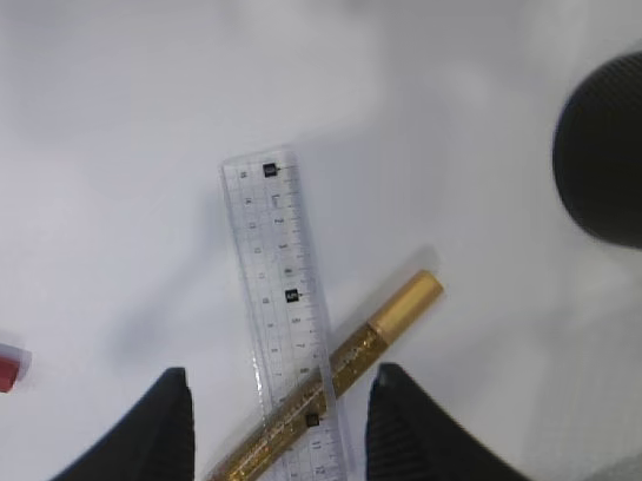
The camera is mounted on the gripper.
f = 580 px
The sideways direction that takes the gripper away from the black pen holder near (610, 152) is left.
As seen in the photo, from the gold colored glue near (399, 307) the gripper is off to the left.
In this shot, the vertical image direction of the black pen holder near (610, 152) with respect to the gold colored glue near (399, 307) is up.
